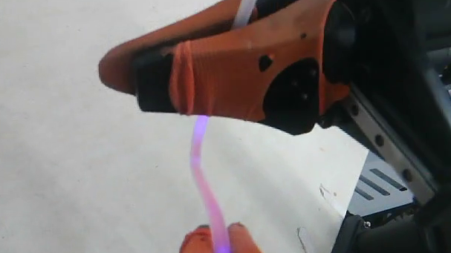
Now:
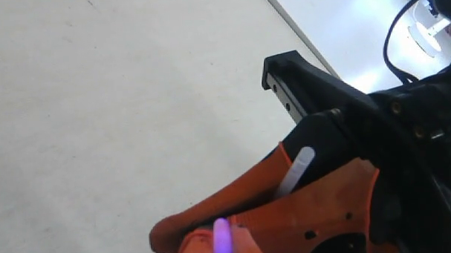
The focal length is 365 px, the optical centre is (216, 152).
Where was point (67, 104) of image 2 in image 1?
[14, 60]
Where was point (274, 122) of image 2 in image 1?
hidden
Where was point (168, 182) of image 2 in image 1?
[131, 145]
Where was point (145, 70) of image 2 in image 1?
[104, 25]
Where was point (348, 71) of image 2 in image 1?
hidden
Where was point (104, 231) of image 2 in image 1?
[61, 196]
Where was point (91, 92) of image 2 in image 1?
[42, 47]
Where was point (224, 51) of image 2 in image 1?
[190, 7]
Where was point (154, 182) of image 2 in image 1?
[116, 145]
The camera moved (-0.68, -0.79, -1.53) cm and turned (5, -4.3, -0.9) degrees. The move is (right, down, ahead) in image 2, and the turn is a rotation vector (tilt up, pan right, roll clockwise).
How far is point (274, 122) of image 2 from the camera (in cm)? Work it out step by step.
In image 1: hidden, so can't triangulate
Depth ≈ 57.4 cm
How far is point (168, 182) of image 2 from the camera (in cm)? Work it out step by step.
In image 1: (131, 145)
Lens distortion: small
With the camera's turn undone = (131, 145) rotated by (-5, 4.3, 0.9) degrees = (159, 176)
Disparity in x = 159 - 168 = -9 px, too small to triangulate
Depth ≈ 39.4 cm
